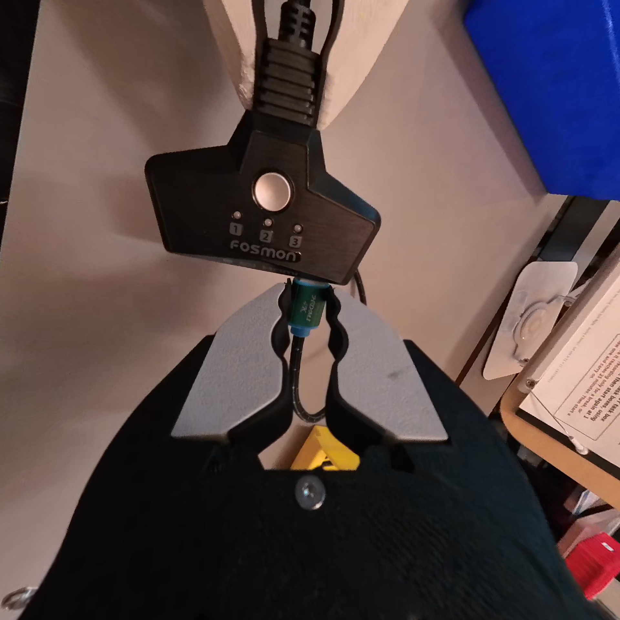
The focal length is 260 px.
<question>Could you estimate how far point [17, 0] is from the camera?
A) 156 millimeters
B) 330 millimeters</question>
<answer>A</answer>
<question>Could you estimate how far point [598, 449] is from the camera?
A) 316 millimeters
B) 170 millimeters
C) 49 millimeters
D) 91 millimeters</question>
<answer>A</answer>
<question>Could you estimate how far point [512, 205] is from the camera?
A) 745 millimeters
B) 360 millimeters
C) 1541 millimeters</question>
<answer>B</answer>
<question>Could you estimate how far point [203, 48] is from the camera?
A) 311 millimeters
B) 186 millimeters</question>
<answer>B</answer>
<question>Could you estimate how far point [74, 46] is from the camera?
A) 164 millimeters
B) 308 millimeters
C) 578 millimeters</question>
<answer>A</answer>
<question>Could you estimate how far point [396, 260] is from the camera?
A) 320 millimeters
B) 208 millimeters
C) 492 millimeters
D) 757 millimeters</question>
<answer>A</answer>
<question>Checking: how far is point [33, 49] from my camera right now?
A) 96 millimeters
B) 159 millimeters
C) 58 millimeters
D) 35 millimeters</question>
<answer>B</answer>
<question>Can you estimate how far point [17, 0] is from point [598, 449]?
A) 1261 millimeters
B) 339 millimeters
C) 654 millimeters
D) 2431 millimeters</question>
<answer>C</answer>
